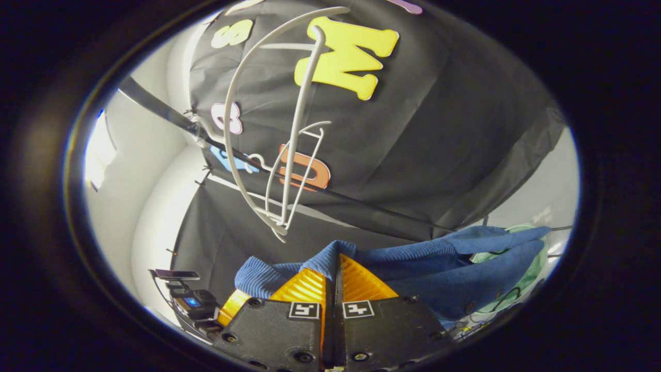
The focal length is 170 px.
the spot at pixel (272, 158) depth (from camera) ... 82 cm
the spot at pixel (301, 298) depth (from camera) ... 7 cm
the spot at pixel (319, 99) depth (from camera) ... 51 cm
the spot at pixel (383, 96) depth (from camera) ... 44 cm
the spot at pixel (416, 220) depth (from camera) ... 89 cm
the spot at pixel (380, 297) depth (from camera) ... 7 cm
